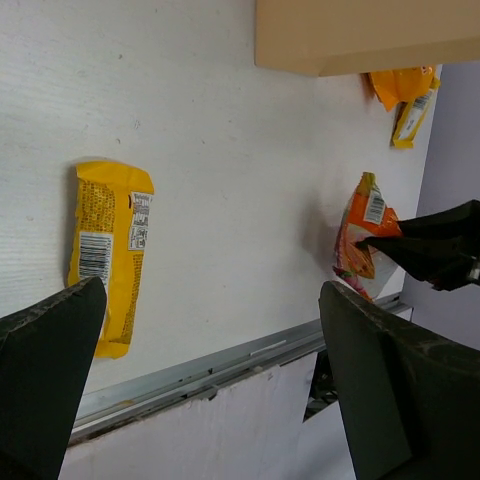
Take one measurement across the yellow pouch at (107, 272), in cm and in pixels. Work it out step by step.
Physical span ≈ 13.2 cm
Opposite edges: (101, 356), (116, 163)
Apparent span = √((116 - 101)² + (356 - 163)²) = 194 px
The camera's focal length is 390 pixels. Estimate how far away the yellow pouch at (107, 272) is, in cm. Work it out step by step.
Distance = focal length × physical span / apparent span = 390 × 13.2 / 194 = 26.5 cm
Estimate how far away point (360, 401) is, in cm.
10.5
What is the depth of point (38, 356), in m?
0.10
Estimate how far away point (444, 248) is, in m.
0.38
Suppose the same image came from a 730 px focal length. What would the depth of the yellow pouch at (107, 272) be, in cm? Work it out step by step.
Distance = focal length × physical span / apparent span = 730 × 13.2 / 194 = 49.7 cm
